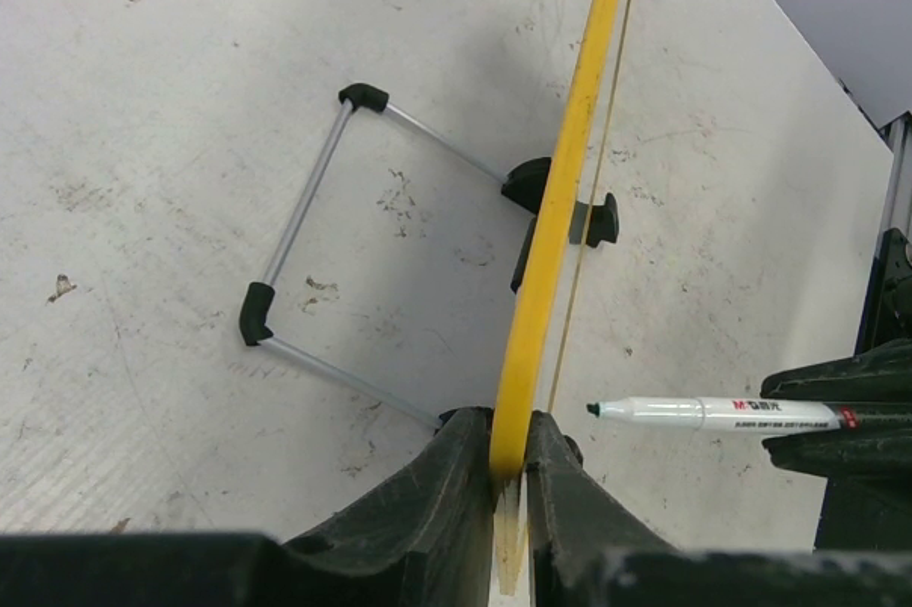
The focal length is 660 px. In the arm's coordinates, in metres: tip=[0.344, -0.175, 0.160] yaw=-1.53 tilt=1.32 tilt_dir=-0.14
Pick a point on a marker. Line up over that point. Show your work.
Marker: at (770, 417)
Where the gripper would land: (311, 502)
Offset right in the picture ≈ 0.075 m
Offset up in the picture ≈ 0.010 m
Picture right, in the arm's axes = (cos(yaw), sin(yaw)) = (cos(-1.53), sin(-1.53)) = (0.041, -0.999)
Picture up, in the arm's axes = (-sin(yaw), cos(yaw)) = (0.999, 0.041)
Move = offset right × picture right + offset up × picture up = 0.075 × (0.041, -0.999) + 0.010 × (0.999, 0.041) = (0.013, -0.075) m
New position = tip + move = (0.344, -0.175) + (0.013, -0.075) = (0.357, -0.250) m
Distance to move = √(0.013² + (-0.075)²) = 0.076 m
Lined up before moving (within 0.02 m)? 0.076 ≥ 0.02, so no
